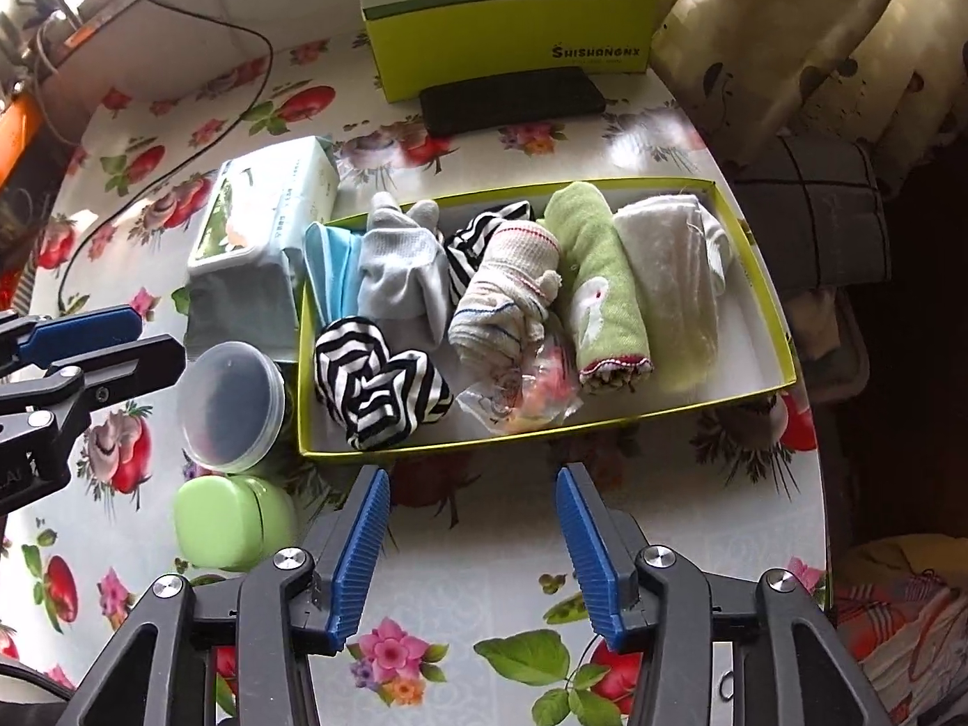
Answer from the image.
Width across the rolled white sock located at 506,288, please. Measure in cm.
Edge to edge, the rolled white sock located at 506,288 spans 4.5 cm.
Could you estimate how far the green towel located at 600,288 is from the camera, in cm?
The green towel located at 600,288 is at a depth of 20.2 cm.
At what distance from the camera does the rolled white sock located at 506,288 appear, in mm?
In this image, the depth of the rolled white sock located at 506,288 is roughly 204 mm.
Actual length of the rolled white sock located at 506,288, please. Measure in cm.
The longest measurement of the rolled white sock located at 506,288 is around 8.7 cm.
